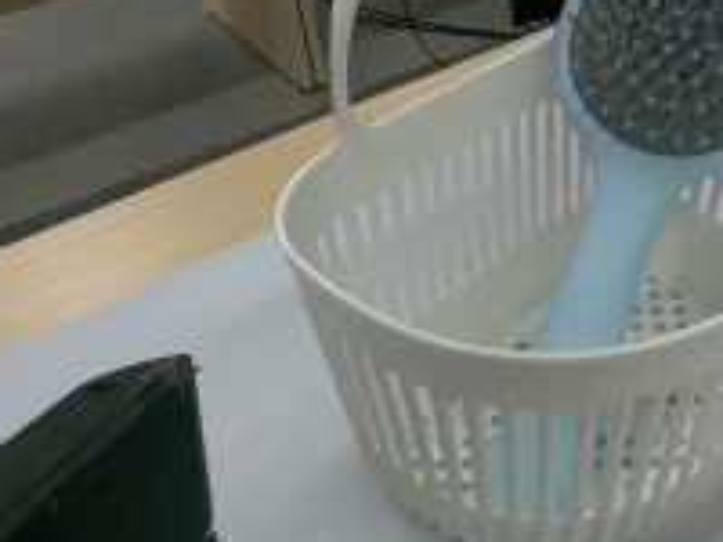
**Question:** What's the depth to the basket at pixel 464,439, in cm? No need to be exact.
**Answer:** About 19 cm from the camera.

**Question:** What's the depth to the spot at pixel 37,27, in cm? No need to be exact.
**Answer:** About 225 cm from the camera.

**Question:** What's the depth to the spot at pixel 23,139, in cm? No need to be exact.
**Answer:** About 184 cm from the camera.

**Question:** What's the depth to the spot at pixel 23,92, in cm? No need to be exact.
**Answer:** About 199 cm from the camera.

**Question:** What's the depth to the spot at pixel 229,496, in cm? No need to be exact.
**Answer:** About 26 cm from the camera.

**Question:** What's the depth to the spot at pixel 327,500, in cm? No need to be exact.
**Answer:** About 25 cm from the camera.

